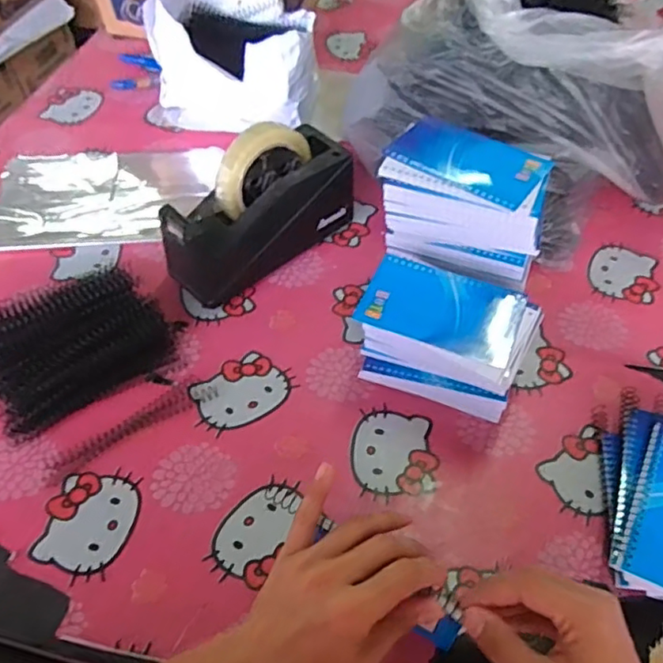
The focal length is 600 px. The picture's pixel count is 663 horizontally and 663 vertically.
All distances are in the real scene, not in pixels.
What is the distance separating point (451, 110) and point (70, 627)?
0.562m

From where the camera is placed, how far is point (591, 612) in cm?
32.0

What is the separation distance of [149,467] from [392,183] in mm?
322

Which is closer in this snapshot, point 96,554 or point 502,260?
point 96,554

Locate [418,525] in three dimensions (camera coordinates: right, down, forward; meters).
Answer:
(0.072, 0.159, 0.473)

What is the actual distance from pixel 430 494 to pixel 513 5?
43.8 centimetres

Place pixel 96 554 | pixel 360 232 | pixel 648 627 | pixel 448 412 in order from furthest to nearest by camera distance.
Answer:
pixel 360 232 > pixel 448 412 > pixel 96 554 > pixel 648 627

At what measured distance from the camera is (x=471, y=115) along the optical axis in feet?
1.947

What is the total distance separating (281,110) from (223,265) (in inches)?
11.08

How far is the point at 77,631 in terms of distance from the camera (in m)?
0.437

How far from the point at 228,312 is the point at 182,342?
5.8 cm

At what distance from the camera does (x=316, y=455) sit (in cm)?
51.8

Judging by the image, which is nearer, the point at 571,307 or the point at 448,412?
the point at 448,412

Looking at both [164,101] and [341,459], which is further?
[164,101]

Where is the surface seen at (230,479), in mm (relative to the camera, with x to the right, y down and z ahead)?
(-84, 127, 508)

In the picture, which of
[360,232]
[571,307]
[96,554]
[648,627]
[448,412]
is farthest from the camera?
[360,232]

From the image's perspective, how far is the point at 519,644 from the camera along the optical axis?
326mm

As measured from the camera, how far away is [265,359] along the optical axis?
587 mm

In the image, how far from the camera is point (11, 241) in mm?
707

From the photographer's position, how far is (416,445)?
52.0 cm

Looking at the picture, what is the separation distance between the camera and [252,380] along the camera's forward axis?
57.2 centimetres

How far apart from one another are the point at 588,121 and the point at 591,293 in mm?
174

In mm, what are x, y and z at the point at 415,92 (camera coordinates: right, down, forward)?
(88, -241, 618)
